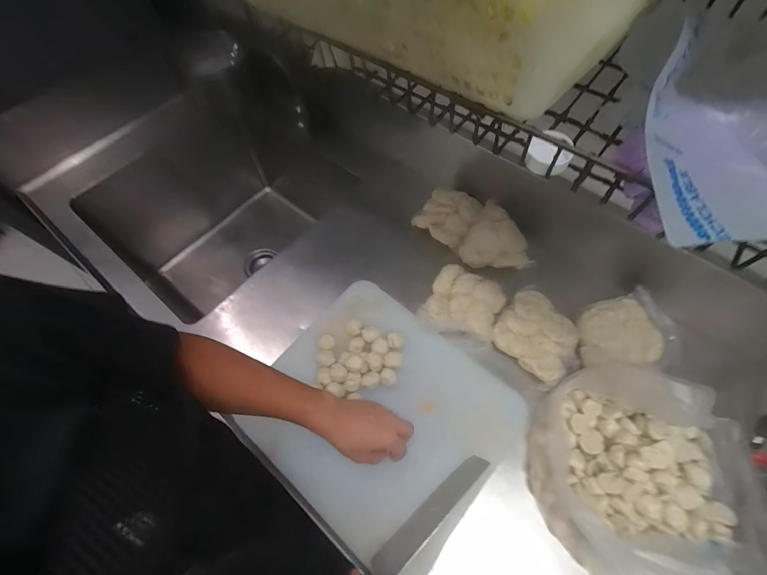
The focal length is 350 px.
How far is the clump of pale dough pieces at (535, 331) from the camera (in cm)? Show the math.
Edges: (504, 309), (577, 367)
Real size ≈ 17.1 cm
Size in pixels = sqrt((577 - 504)^2 + (367 - 309)^2) = 93 px
Distance from the camera = focal length * real size / size in pixels = 350 * 17.1 / 93 = 64.4 cm
